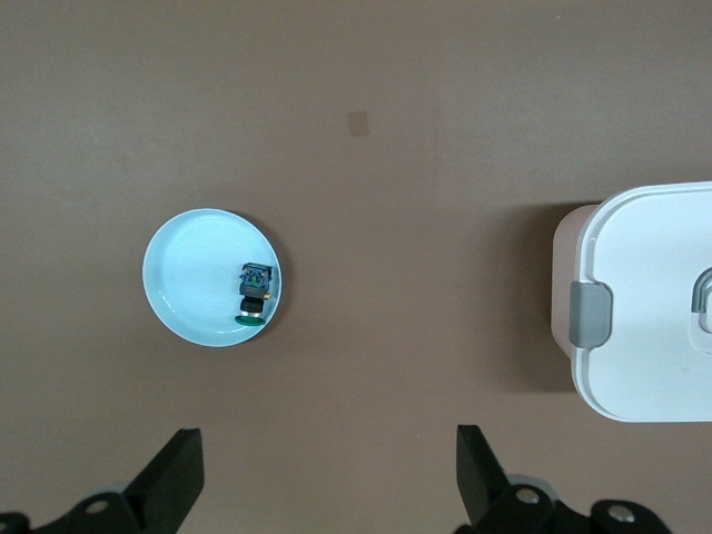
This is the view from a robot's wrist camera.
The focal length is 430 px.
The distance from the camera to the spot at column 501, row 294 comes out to 56.7cm.
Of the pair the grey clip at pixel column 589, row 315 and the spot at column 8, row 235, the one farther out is the spot at column 8, row 235.
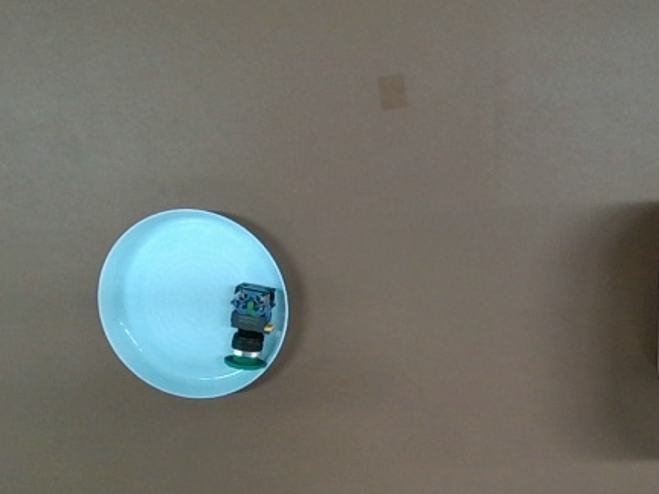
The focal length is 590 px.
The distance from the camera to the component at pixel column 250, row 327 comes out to 55.8cm.
